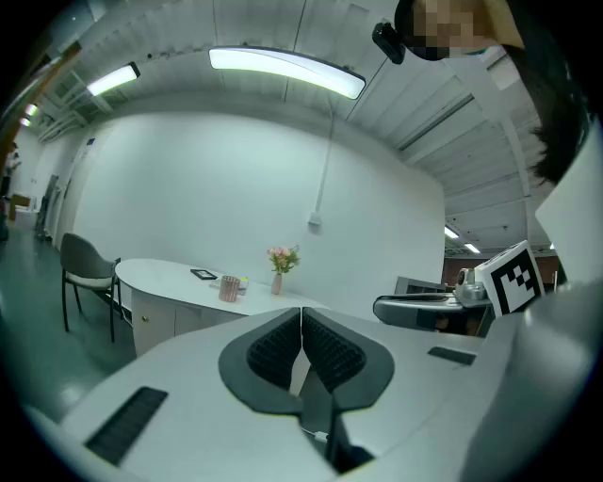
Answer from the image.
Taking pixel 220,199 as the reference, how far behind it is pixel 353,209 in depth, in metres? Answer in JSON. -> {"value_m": 0.24}
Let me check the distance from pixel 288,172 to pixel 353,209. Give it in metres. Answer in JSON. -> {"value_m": 0.67}
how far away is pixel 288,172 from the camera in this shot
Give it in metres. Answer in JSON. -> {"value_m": 1.15}
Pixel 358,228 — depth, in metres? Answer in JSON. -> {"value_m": 1.25}
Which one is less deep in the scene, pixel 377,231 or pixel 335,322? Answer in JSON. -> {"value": "pixel 335,322"}
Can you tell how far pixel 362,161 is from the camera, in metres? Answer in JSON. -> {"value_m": 1.33}
